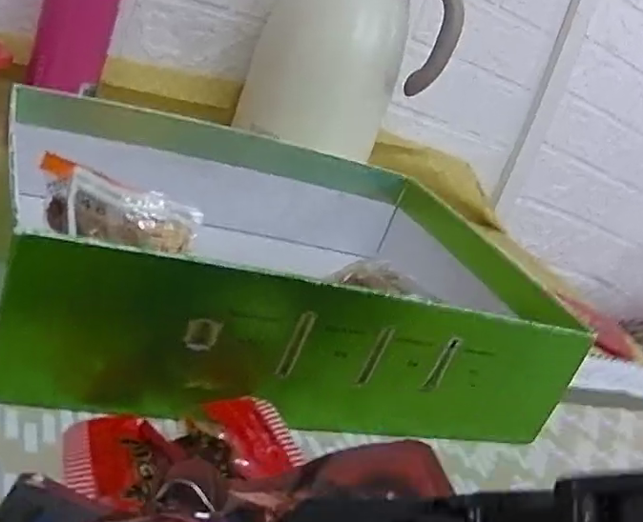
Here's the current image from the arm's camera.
Prompt: So how far away from us is the spot at pixel 275,35 in this picture?
a) 24.0 inches b) 15.2 inches
Response: a

Prompt: If I drew a straight line from the spot at pixel 86,513 to the spot at pixel 275,35, how long would it be?
a) 21.1 inches b) 108.0 inches c) 62.7 inches d) 36.4 inches
Response: a

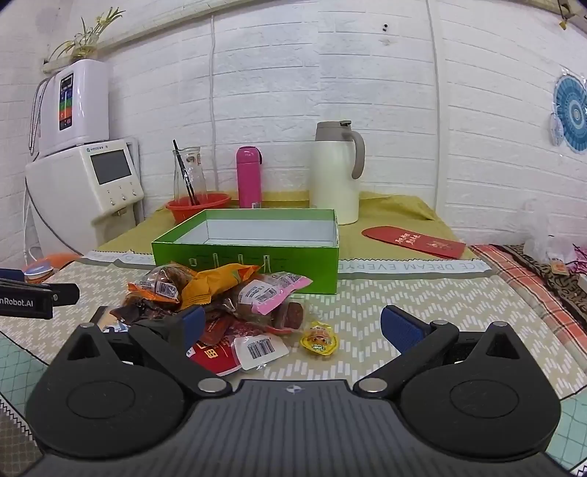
Prompt: So how far away from us is the spot at pixel 455,185 in this picture?
a) 15.7 inches b) 28.3 inches c) 51.1 inches
Response: b

Prompt: If I drew a straight line from the spot at pixel 408,238 to the spot at pixel 70,171, how long would it be?
a) 36.4 inches b) 21.6 inches
Response: a

